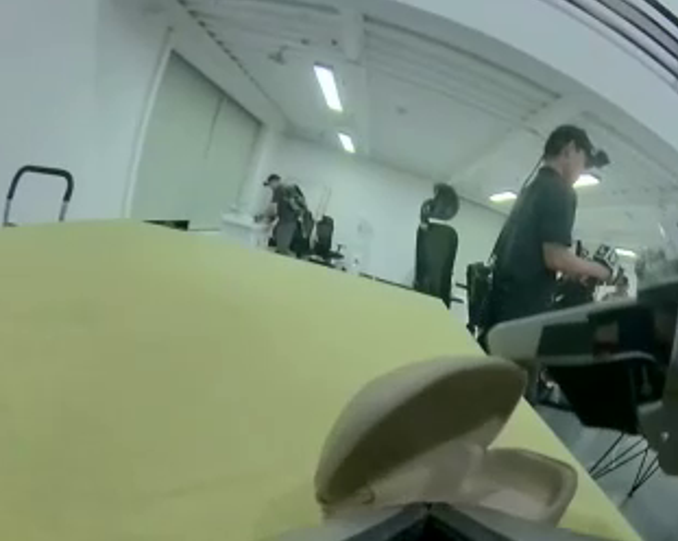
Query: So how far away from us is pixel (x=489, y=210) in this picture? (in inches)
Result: 203.9
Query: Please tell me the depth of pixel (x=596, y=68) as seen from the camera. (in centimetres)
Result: 174.8
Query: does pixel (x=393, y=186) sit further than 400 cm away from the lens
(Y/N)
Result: Y
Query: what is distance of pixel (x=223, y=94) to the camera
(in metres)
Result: 4.920
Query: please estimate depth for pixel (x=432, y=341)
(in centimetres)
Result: 55.5
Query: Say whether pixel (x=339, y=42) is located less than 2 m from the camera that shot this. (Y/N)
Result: N
